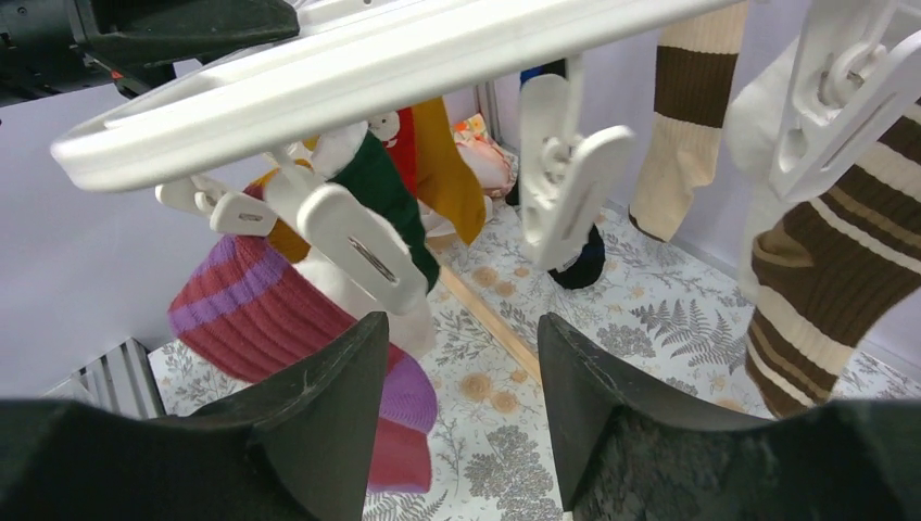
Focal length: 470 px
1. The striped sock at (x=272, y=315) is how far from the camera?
20 cm
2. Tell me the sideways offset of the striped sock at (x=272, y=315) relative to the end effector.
left by 8 cm
